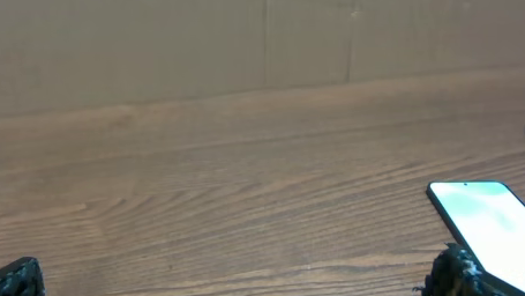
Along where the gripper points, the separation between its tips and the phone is 18.4 cm.
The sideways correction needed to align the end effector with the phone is 23.1 cm right.
